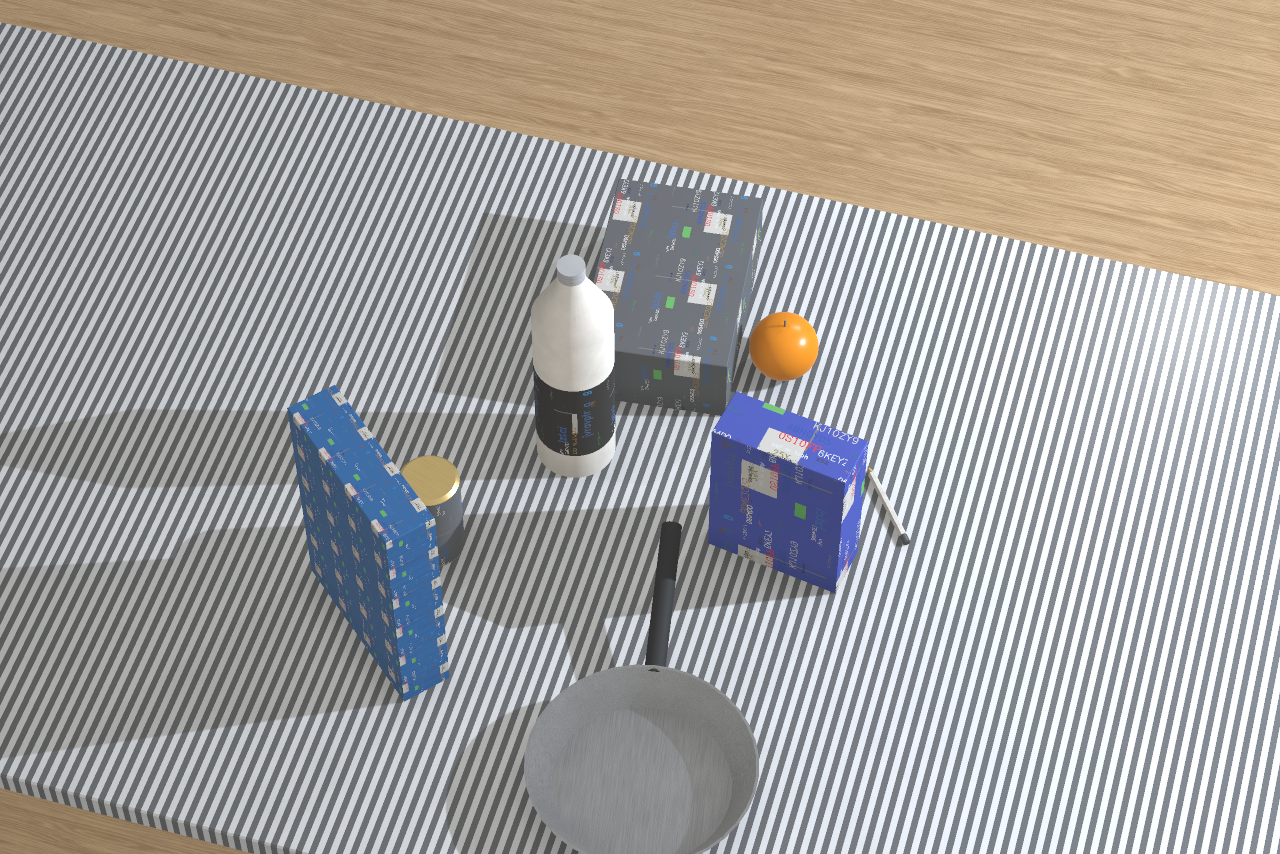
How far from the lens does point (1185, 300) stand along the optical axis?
139.54 inches

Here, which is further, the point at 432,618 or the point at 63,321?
the point at 63,321

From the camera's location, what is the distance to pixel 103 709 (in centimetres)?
320.8

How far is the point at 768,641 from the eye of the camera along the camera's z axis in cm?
325.9

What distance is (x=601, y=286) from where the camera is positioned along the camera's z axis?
3439mm

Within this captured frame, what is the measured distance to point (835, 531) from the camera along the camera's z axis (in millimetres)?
3208

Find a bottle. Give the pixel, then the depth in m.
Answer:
(574,372), 3.241 m

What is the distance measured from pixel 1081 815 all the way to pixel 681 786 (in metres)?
0.410

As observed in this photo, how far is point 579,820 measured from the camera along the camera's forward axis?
10.244ft

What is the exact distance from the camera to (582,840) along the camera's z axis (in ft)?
10.198

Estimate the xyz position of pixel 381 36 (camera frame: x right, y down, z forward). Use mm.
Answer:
(-393, -594, 4655)

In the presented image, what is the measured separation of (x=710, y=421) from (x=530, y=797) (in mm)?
548

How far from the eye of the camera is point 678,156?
4506 millimetres

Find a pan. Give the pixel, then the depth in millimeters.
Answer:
(643, 750), 3173 millimeters

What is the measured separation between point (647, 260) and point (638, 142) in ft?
3.562

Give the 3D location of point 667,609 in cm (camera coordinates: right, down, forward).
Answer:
(2.9, 19.2, 321.8)

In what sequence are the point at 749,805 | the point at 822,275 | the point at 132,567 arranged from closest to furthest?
the point at 749,805, the point at 132,567, the point at 822,275

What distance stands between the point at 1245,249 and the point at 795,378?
119.1 centimetres

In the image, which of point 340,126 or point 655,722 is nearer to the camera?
point 655,722
